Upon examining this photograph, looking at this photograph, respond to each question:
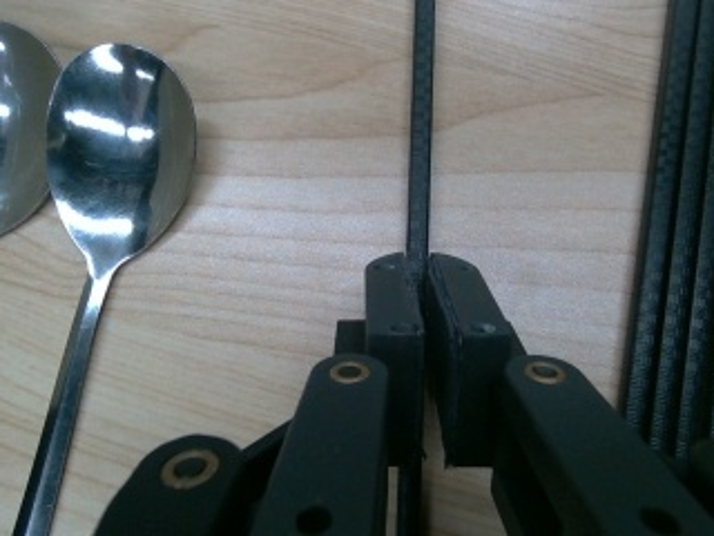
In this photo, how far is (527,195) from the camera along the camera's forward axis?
120 mm

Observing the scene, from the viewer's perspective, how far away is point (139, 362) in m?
0.114

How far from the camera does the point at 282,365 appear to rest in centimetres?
11.2

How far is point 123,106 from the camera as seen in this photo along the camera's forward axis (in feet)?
0.355

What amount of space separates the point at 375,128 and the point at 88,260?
0.079m

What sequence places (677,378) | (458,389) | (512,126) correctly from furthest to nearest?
(512,126)
(677,378)
(458,389)

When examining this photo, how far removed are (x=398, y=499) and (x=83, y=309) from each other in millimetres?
84

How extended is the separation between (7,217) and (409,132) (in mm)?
102

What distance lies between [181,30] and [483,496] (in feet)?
0.475

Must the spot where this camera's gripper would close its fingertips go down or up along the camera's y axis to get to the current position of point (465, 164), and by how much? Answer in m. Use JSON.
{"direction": "up", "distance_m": 0.033}

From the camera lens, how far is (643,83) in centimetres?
12.7

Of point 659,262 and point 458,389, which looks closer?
point 458,389

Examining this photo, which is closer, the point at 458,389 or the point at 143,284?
the point at 458,389

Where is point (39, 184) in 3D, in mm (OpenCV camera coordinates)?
(-77, -20, 120)

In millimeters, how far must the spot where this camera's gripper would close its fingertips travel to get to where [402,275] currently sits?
22

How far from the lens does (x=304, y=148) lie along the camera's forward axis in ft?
0.418

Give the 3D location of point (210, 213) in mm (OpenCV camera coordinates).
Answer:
(-37, -14, 124)

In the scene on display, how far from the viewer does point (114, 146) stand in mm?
109

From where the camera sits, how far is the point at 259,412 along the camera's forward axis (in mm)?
110

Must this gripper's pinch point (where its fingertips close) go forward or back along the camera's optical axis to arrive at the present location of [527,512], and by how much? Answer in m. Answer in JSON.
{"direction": "back", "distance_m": 0.047}

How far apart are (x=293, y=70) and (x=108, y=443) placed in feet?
0.341

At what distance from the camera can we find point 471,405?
75 millimetres

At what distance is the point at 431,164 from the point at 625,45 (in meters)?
0.066

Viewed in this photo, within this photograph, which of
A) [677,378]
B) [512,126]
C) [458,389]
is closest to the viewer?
[458,389]

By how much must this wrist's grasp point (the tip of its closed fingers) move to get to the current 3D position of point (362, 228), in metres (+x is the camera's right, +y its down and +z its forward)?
(-0.012, -0.016, 0.008)

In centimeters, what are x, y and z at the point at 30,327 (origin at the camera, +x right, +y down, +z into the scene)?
(-7.8, 1.4, 11.8)
